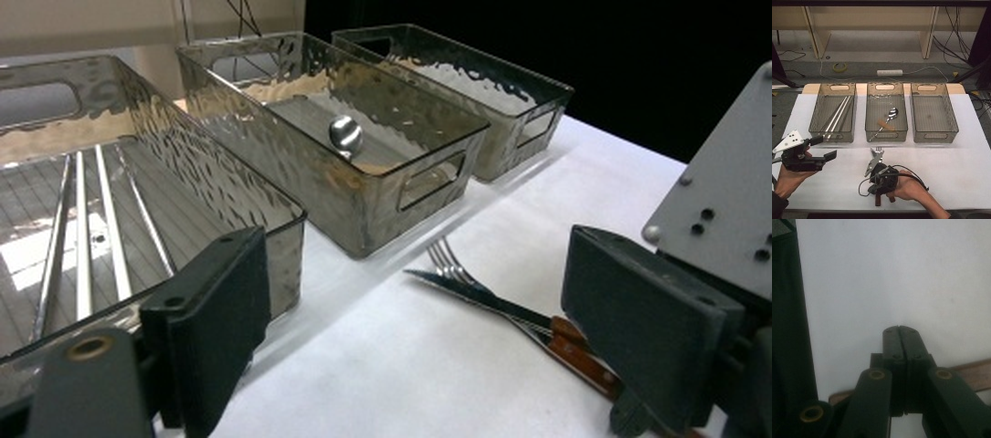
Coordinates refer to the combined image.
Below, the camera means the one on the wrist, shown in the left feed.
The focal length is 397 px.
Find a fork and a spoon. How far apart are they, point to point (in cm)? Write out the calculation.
Fork: pixel (447, 258), depth ≈ 31.5 cm
Spoon: pixel (346, 134), depth ≈ 39.8 cm
Gap in the image plane ≈ 14.6 cm
Depth gap = 39.8 - 31.5 = 8.3 cm
Distance = √(gap in the image plane² + depth gap²) = √(14.6² + 8.3²) = 16.8 cm
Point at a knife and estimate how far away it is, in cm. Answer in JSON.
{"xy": [472, 294], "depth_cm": 28.2}
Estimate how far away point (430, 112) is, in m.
0.38
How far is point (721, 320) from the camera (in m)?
0.06
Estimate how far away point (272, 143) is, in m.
0.31
